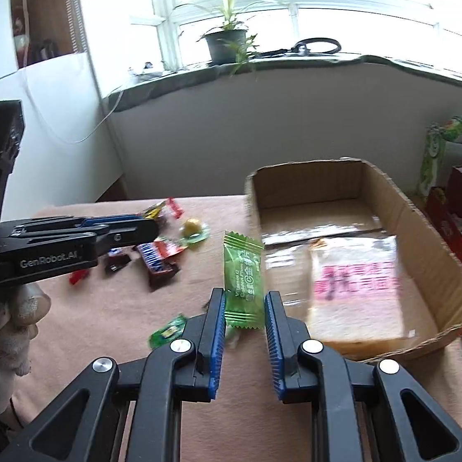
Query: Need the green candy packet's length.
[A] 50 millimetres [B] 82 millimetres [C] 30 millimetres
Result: A
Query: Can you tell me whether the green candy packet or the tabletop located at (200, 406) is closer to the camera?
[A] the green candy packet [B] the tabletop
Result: A
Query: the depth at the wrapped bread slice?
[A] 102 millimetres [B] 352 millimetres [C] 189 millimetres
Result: C
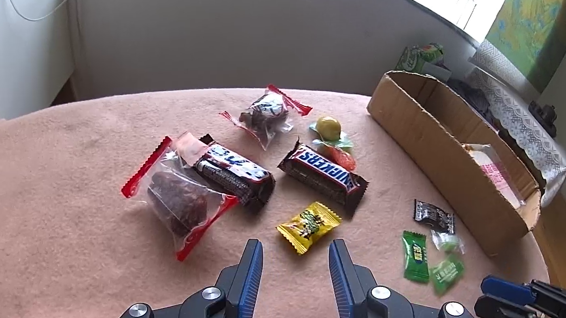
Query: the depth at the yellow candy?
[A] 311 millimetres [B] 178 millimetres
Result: B
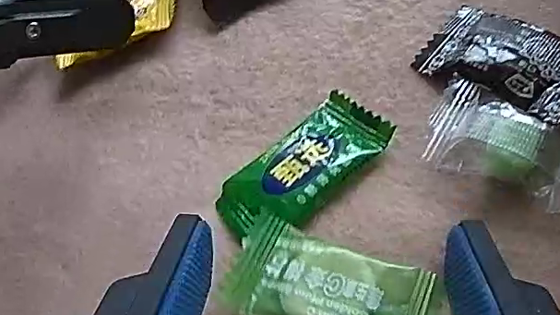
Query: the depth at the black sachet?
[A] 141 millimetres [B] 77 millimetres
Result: A
